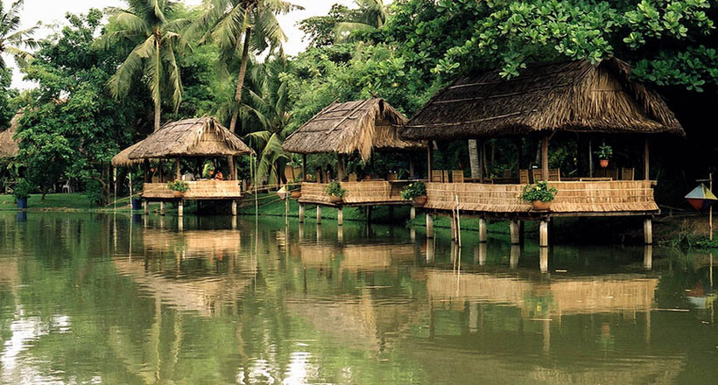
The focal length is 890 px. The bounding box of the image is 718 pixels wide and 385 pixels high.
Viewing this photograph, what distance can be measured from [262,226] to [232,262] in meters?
9.70

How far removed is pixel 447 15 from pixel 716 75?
16.6ft

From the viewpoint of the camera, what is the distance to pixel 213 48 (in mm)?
35906

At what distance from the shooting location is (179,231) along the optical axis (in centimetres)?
2295

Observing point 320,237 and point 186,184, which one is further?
point 186,184

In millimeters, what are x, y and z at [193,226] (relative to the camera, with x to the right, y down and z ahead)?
(-4701, 955, 25297)

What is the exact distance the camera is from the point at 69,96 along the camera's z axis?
33.2 metres

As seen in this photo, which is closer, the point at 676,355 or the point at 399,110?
the point at 676,355

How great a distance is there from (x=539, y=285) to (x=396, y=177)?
1363 centimetres

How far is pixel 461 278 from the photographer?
41.7 feet

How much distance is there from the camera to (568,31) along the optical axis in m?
15.0

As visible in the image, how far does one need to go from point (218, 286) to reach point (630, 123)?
8.00 meters

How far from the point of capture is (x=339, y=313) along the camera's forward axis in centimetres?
984

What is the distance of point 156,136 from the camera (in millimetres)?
29484

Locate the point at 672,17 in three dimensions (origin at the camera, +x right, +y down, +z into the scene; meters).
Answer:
(5.14, -2.87, 14.66)

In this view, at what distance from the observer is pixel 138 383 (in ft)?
22.6

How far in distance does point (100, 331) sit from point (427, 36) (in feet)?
35.3

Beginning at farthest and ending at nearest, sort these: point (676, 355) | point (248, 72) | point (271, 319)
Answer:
point (248, 72) → point (271, 319) → point (676, 355)

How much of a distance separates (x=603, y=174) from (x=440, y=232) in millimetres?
5261

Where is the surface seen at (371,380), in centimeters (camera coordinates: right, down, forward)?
(10, 147, 696)

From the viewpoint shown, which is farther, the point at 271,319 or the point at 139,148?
the point at 139,148

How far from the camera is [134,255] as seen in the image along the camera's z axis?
639 inches

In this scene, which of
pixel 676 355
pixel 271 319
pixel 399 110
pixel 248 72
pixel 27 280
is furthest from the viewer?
pixel 248 72
